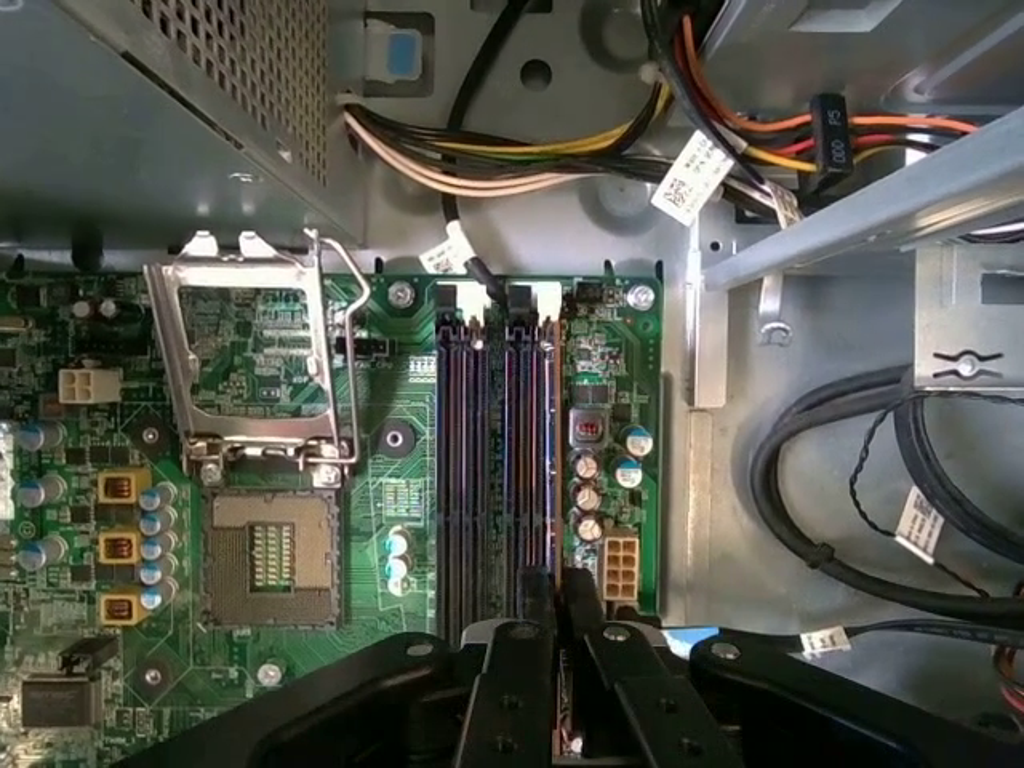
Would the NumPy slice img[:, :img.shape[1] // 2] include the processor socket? yes
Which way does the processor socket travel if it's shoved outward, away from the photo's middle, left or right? left
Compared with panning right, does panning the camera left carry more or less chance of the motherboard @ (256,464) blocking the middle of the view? more
